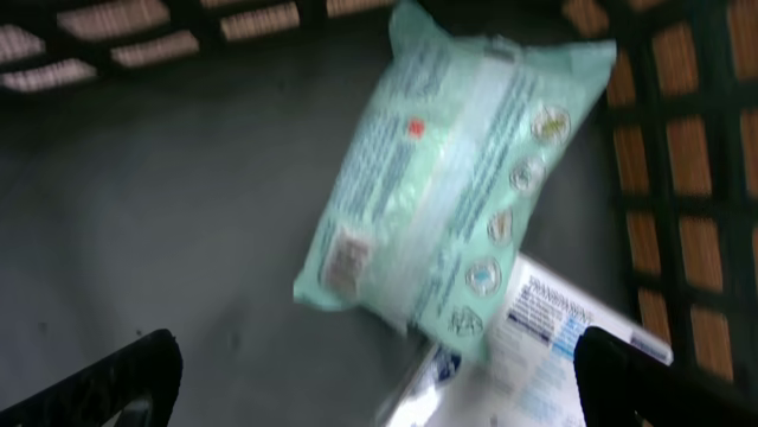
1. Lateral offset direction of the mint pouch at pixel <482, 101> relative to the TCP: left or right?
It's right for the mint pouch at pixel <482, 101>.
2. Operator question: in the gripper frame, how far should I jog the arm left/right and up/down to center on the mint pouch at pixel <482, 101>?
It's 1.4 in to the right and 1.9 in up in the gripper's frame.
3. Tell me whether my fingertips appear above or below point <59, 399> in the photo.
The fingertips appear above point <59, 399> in the photo.
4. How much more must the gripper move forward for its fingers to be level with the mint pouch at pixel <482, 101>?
Roughly 2.5 in.
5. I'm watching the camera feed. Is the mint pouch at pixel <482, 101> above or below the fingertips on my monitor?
The mint pouch at pixel <482, 101> appears above the fingertips in the photo.
